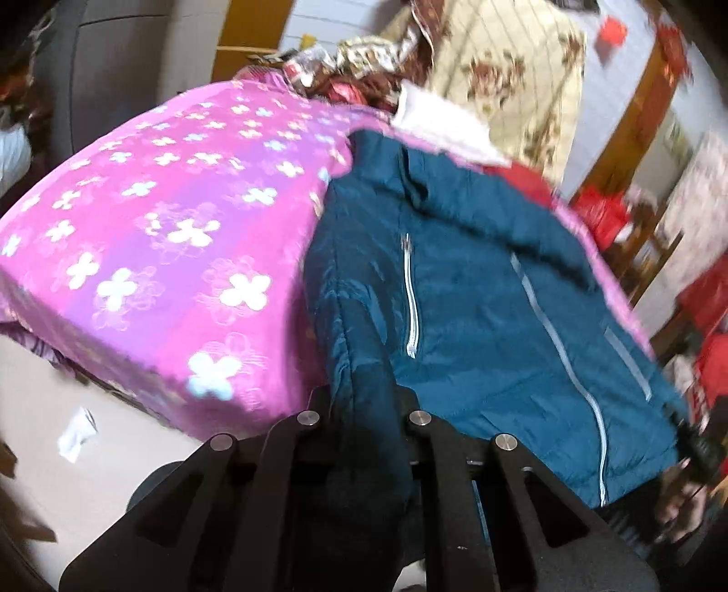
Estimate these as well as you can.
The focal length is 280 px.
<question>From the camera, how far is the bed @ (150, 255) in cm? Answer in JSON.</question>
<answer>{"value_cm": 18.5}</answer>
